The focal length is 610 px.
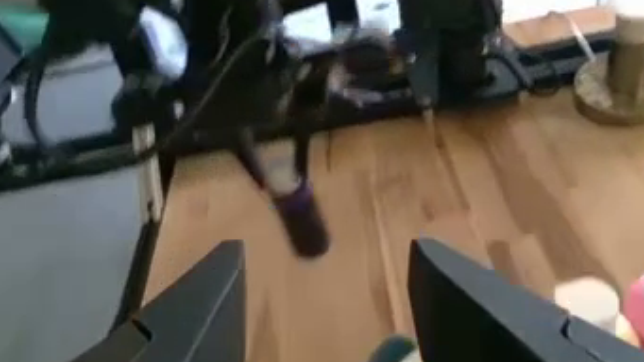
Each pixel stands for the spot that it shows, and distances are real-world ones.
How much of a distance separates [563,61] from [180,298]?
71.8cm

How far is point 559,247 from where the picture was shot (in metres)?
0.526

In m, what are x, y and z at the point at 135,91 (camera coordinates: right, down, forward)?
(-0.116, -0.056, 0.370)

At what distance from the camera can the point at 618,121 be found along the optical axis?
2.067 feet

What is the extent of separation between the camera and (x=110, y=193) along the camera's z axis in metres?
2.231

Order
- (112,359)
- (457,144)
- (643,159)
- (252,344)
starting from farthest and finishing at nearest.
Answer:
(457,144) → (643,159) → (252,344) → (112,359)

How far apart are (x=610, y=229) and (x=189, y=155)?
465mm

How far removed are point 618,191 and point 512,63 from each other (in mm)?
211

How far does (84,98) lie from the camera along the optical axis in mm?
2860

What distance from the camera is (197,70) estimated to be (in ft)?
1.126

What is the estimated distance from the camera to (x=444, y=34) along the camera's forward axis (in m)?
0.690

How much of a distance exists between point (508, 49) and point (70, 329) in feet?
4.826

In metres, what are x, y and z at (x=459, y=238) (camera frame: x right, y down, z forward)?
(0.121, 0.051, 0.556)

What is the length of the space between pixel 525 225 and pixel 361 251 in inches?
5.74

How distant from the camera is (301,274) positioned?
559 millimetres

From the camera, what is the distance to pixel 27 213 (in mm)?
2232

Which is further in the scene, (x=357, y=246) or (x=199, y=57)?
(x=357, y=246)

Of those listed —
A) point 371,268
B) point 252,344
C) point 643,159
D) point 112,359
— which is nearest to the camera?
point 112,359

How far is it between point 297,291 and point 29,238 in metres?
1.867

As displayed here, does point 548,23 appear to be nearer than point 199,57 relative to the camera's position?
No

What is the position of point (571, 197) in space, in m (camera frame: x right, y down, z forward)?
(0.224, 0.014, 0.571)

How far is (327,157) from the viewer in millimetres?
689

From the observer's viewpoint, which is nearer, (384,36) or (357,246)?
(384,36)
